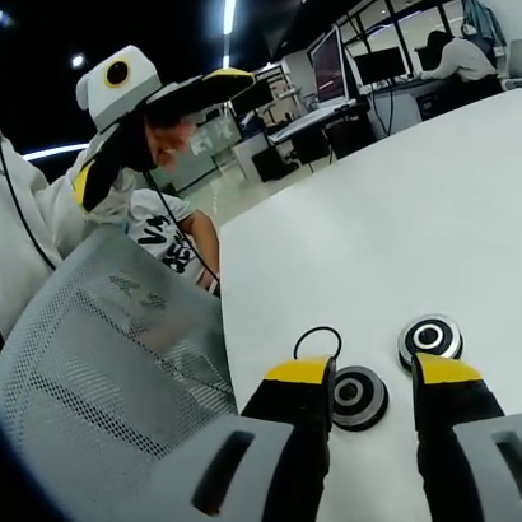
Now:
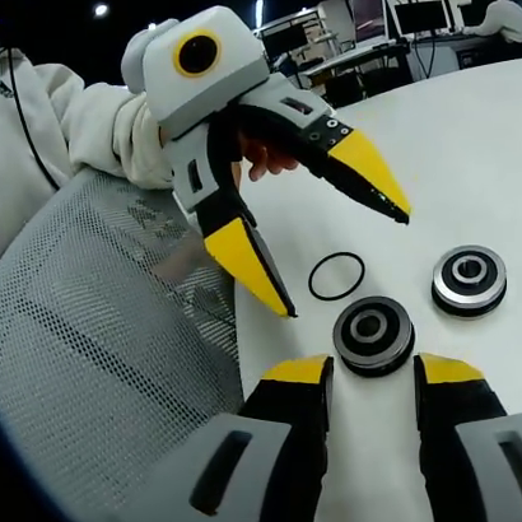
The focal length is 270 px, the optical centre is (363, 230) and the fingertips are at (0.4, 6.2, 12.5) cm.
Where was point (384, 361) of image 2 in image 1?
[364, 418]
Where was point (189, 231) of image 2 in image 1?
[170, 302]
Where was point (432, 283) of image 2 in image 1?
[398, 351]
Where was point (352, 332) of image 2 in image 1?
[335, 397]
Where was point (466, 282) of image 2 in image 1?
[426, 347]
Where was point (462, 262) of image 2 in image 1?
[421, 331]
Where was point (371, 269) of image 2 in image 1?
[346, 340]
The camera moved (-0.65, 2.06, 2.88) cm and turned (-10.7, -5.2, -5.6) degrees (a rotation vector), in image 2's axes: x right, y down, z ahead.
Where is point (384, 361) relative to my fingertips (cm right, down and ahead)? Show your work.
Match in image 1: (364, 418)
Lens distortion: too large to triangulate
Depth by eye ≈ 11.7 cm
Right of the camera ≈ 1.0 cm
Down from the camera ≈ 6.2 cm
Offset = (right, down, depth) − fingertips = (1.0, 6.2, 11.7) − (0.4, 6.2, 12.5) = (0.6, 0.0, -0.8) cm
Is that point where the fingertips would close? yes
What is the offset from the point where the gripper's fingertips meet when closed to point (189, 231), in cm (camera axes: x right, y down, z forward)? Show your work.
Match in image 1: (170, 302)
Lens distortion: too large to triangulate
Depth by eye ≈ 24.5 cm
Right of the camera ≈ -18.6 cm
Down from the camera ≈ 0.1 cm
Offset = (right, down, depth) − fingertips = (-18.6, 0.1, 24.5) − (0.4, 6.2, 12.5) = (-19.0, -6.1, 12.0) cm
Is that point where the fingertips would close? no
